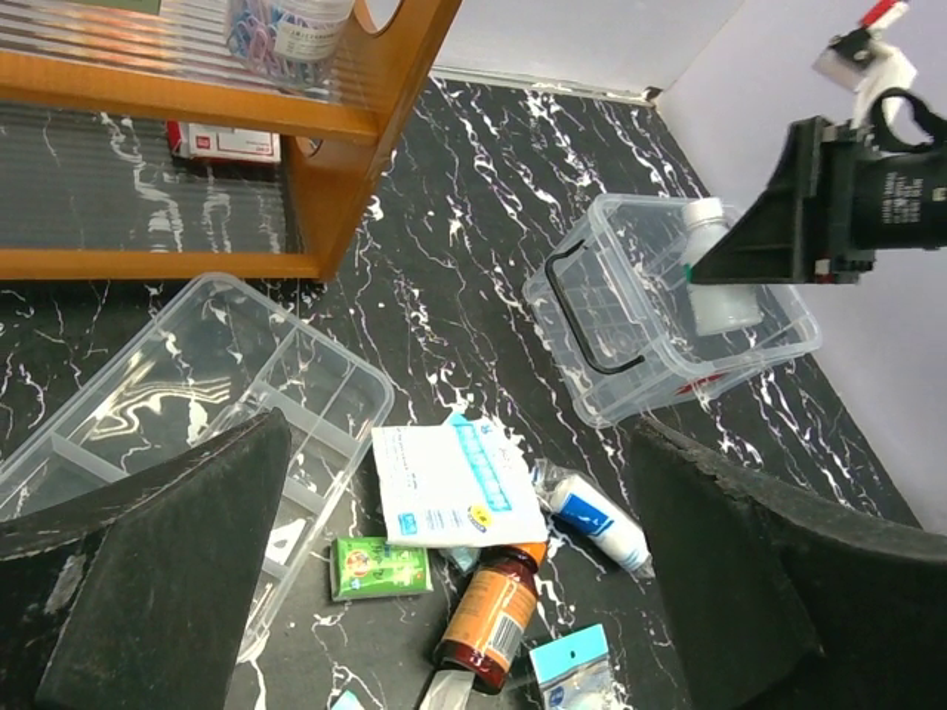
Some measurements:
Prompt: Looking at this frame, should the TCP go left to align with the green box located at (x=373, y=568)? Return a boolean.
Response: true

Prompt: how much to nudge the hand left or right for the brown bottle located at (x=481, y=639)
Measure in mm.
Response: Just about 13mm to the right.

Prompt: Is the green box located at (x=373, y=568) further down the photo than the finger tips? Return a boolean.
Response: True.

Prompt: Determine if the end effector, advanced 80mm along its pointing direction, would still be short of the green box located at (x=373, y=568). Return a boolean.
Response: false

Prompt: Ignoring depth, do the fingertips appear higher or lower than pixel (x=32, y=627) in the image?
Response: The fingertips are higher in the image.

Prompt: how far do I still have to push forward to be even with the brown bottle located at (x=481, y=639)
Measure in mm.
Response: 10mm or so.

